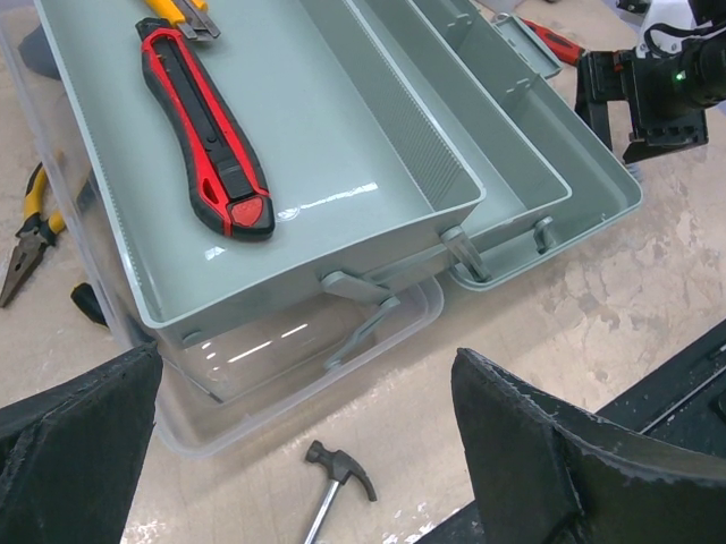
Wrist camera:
Prompt: what is distance between the point at (x=222, y=510) and the point at (x=477, y=115)
Report lengths in cm.
Response: 36.5 cm

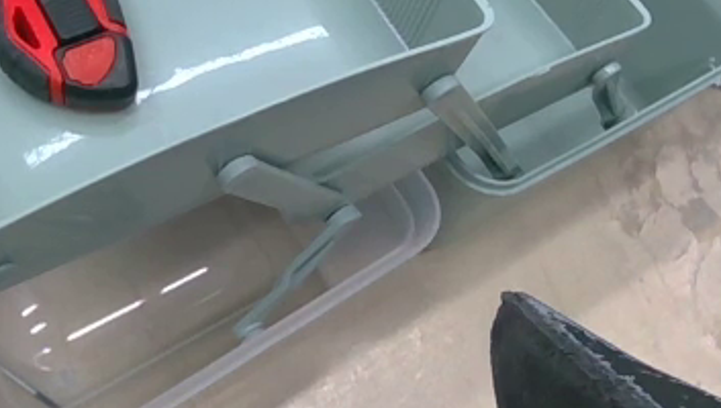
Prompt: what is distance between the point at (x=78, y=241) and the point at (x=19, y=164)
Report lengths in cm.
Response: 3.4 cm

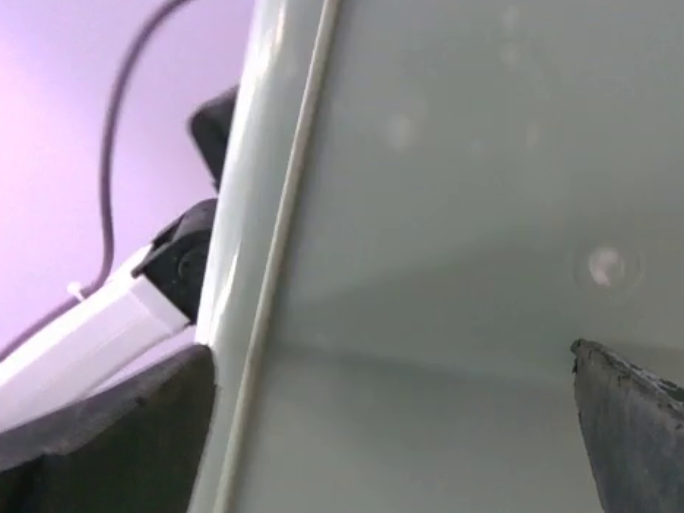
Prompt: what is distance between the point at (x=640, y=236) and the point at (x=103, y=176)
Report lengths in cm.
Response: 72.8 cm

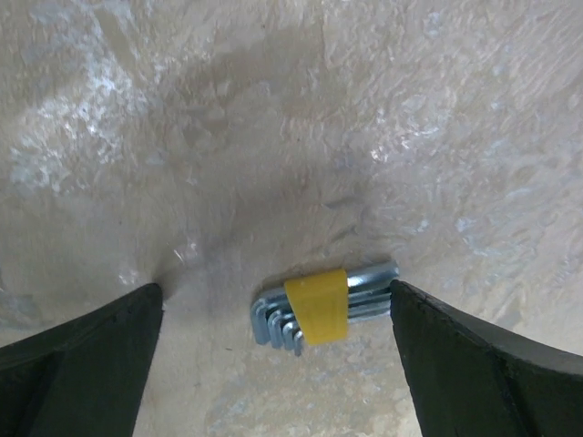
Prompt: what is distance between the point at (x=99, y=65) and the point at (x=300, y=367)
Report lengths in cm.
Response: 14.0 cm

